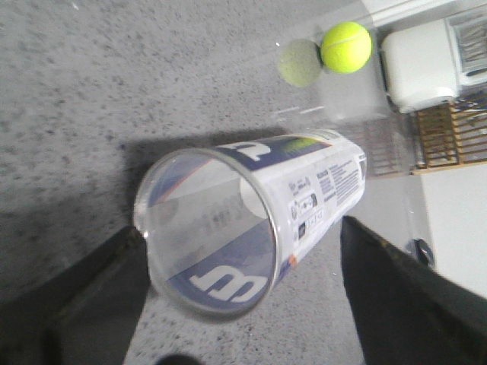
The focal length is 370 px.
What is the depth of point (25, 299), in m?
0.073
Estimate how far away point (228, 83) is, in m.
0.271
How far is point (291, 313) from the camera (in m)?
0.299
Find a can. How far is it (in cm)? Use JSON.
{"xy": [227, 228], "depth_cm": 23.0}
